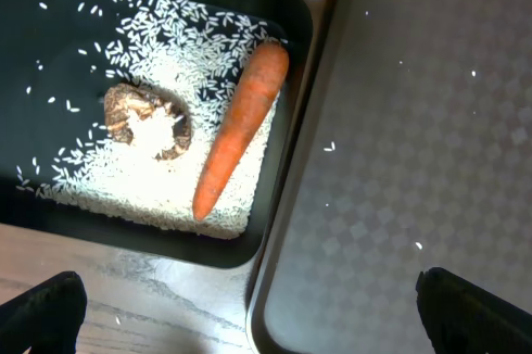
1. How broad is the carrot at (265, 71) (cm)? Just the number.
2.3
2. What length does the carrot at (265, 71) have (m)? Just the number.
0.131
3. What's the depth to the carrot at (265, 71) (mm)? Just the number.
231
